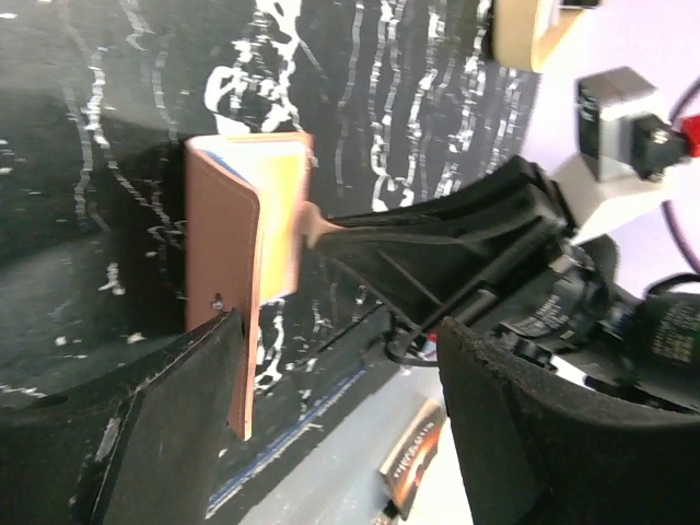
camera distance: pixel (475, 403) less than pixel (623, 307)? yes
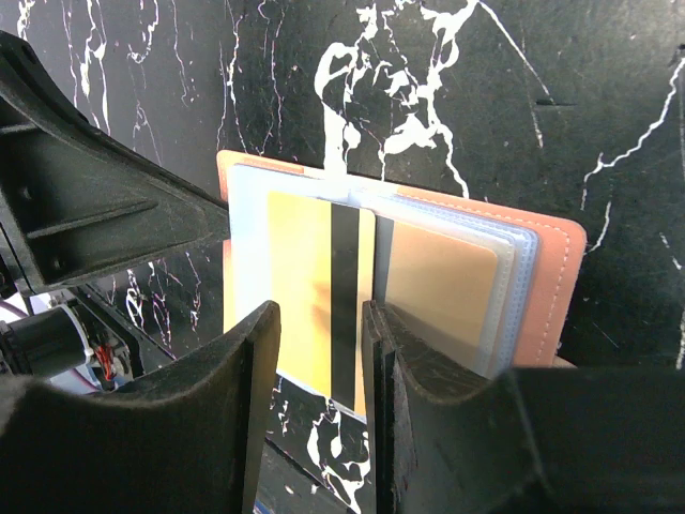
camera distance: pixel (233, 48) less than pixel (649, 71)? no
